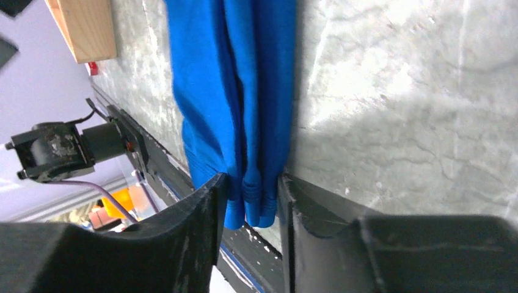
Prompt: The distance from the gripper fingertips to the blue cloth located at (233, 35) is what?
a) 8 centimeters
b) 4 centimeters
Response: a) 8 centimeters

